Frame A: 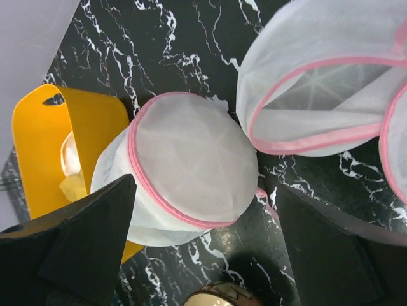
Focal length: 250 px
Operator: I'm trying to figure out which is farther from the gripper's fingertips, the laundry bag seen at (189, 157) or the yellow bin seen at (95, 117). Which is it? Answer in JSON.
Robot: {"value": "yellow bin"}
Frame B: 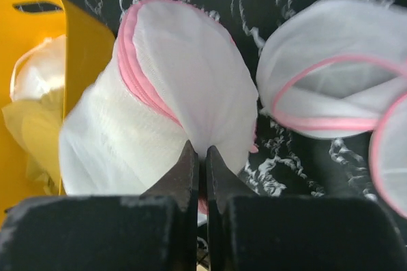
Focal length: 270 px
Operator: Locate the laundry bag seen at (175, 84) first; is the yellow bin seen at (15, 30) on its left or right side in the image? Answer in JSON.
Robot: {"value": "left"}
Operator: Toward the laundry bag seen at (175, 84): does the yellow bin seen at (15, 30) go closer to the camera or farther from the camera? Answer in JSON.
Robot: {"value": "closer"}
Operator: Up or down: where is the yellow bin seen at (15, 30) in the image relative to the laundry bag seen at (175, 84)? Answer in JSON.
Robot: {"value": "up"}
